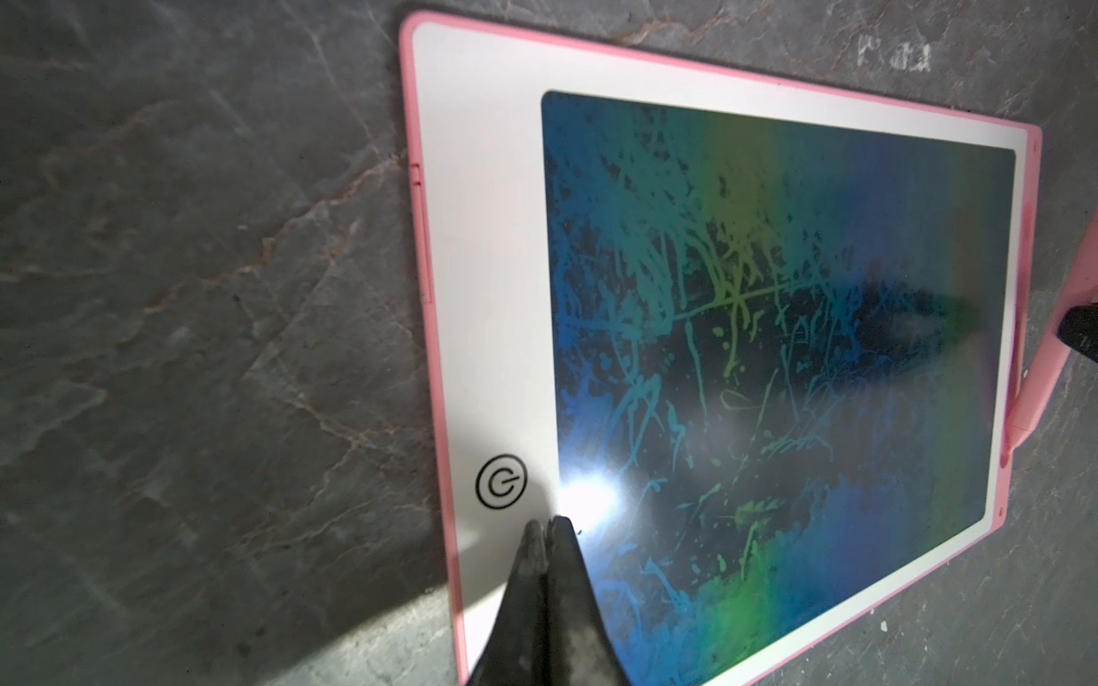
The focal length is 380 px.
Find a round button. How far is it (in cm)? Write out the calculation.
Position in the image: (501, 477)
Opposite edges: (501, 455), (501, 509)
Apparent size = 509 - 455 = 54 px
Real size ≈ 1.3 cm
Distance = focal length * real size / apparent size = 380 * 1.3 / 54 = 9.1 cm
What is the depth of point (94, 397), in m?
0.065
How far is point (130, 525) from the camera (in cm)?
6.9
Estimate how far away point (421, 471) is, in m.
0.087
